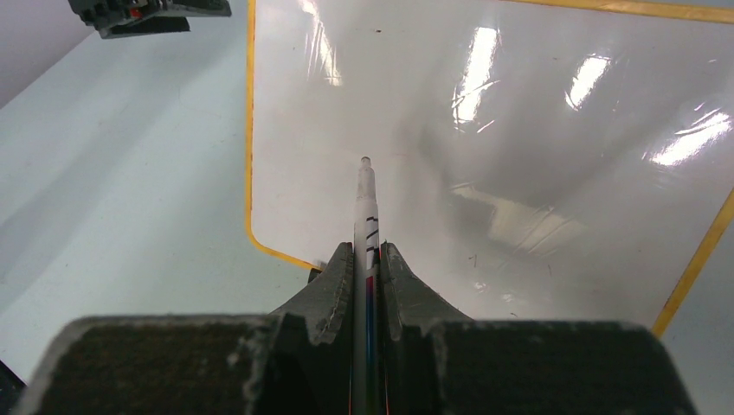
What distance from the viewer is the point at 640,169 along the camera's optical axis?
194 mm

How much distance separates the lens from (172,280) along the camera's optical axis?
0.34 metres

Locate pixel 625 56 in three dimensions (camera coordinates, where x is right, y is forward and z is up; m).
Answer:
(0.126, 0.182, 0.075)

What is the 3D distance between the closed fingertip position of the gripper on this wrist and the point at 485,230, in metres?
0.12

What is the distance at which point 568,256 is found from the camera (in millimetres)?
222

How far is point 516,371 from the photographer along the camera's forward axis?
0.103 ft

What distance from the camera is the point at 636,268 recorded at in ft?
0.69

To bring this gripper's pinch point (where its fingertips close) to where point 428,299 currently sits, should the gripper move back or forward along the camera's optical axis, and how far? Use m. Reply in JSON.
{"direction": "back", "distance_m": 0.060}

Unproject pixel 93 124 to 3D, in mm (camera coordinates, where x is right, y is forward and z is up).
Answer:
(-348, 462, 107)

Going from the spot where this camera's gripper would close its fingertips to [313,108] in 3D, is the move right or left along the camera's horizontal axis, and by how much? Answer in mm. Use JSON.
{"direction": "left", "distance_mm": 39}

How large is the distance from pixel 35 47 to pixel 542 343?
0.77 metres

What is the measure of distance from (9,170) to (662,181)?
639 mm

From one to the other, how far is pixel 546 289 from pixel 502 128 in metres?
0.10

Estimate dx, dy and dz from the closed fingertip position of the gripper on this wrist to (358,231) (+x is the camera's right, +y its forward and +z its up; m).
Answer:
(-0.004, -0.006, 0.009)

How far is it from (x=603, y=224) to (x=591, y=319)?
0.06 metres

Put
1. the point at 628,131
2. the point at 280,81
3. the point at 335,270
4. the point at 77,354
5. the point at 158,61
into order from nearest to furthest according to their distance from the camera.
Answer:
the point at 77,354 → the point at 335,270 → the point at 628,131 → the point at 280,81 → the point at 158,61

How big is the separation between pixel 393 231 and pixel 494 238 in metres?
0.07

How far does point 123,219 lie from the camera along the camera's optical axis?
1.253ft

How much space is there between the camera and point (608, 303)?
0.22m

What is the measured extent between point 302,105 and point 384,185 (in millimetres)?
82

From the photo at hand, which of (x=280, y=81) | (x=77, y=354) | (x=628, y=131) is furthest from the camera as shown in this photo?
(x=280, y=81)

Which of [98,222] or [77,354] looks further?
[98,222]

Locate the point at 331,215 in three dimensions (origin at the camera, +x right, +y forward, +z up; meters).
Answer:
(-0.030, 0.285, -0.005)

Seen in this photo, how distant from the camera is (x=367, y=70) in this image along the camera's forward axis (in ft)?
0.78

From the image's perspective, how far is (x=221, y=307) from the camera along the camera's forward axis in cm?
32.0

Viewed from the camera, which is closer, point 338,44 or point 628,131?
point 628,131

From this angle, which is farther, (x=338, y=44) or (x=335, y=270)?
(x=338, y=44)
